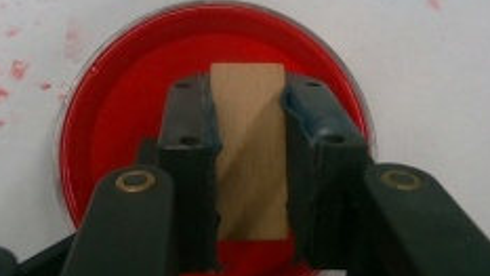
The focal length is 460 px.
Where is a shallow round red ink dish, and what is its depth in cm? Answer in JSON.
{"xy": [200, 32], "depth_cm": 11.7}
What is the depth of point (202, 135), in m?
0.082
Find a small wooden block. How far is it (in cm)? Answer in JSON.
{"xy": [247, 85], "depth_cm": 10.0}
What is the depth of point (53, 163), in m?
0.126
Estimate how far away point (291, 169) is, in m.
0.096
